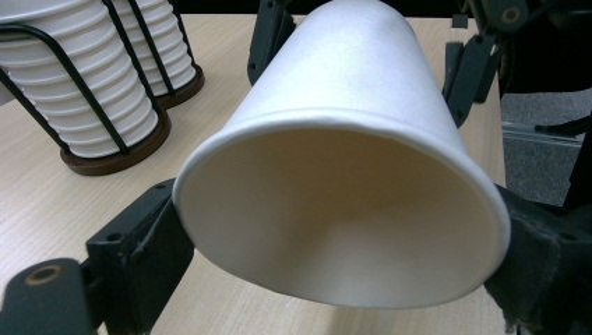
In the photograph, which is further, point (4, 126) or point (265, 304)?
point (4, 126)

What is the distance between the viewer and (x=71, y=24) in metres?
0.213

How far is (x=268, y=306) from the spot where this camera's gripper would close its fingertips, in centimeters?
10.0

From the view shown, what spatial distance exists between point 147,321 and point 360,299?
59 mm

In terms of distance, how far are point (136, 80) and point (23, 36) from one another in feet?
0.265

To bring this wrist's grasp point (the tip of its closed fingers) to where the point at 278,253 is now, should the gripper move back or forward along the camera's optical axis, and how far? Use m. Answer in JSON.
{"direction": "back", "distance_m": 0.020}

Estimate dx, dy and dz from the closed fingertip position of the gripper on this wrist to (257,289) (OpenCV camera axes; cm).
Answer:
(-3.3, 6.7, 7.1)

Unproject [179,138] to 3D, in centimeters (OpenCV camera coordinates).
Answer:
(-11.7, -2.9, 30.5)

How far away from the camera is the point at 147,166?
0.280 m

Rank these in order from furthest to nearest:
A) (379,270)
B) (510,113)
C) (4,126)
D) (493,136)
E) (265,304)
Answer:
1. (510,113)
2. (4,126)
3. (493,136)
4. (265,304)
5. (379,270)

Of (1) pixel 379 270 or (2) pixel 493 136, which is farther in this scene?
(2) pixel 493 136

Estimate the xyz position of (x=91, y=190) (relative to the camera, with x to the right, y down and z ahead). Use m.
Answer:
(-0.180, 0.020, 0.265)

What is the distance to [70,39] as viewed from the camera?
0.703 ft

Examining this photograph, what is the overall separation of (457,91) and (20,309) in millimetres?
138

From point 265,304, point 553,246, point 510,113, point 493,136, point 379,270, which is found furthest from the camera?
point 510,113

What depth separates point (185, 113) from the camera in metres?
0.338

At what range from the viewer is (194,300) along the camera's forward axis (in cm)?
18.4

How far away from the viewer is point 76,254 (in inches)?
8.58

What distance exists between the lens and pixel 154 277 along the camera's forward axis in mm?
72

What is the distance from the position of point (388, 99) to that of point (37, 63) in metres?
0.263

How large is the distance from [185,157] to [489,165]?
260 mm

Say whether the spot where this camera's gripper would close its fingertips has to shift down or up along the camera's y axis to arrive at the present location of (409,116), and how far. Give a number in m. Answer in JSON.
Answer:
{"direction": "up", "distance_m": 0.017}

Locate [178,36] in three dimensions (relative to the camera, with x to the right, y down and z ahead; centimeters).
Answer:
(-13.1, -14.5, 33.5)

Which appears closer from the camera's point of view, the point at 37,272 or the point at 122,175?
the point at 37,272

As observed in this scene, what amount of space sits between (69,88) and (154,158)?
0.087 metres

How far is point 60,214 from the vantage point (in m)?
0.249

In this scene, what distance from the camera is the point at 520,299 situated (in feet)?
0.218
